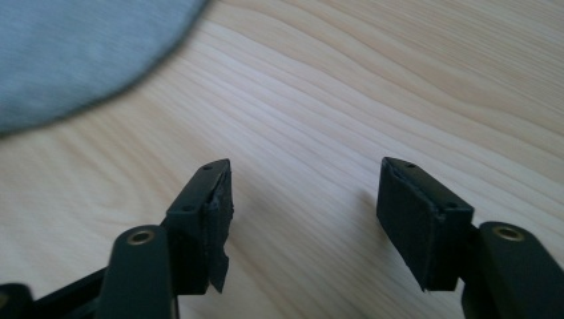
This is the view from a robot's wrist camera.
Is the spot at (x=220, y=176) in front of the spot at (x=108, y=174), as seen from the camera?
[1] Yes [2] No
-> 1
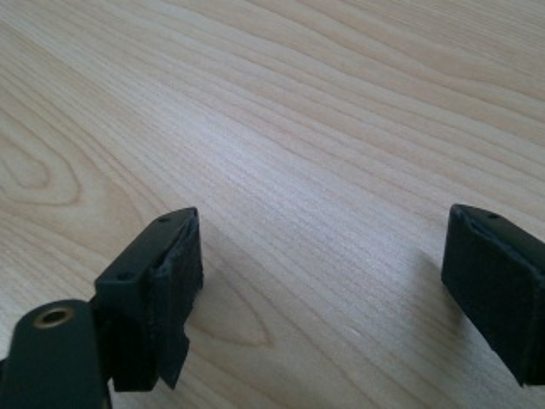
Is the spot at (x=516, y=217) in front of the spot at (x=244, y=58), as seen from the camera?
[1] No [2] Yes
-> 2
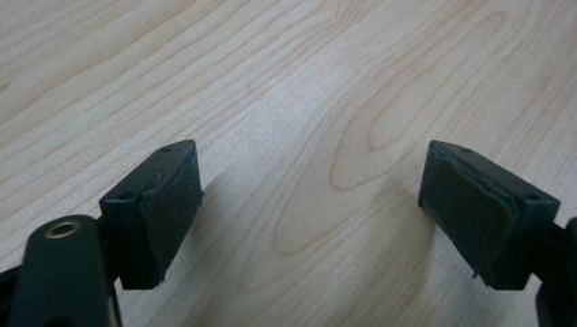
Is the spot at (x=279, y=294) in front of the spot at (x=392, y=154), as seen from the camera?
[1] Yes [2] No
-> 1
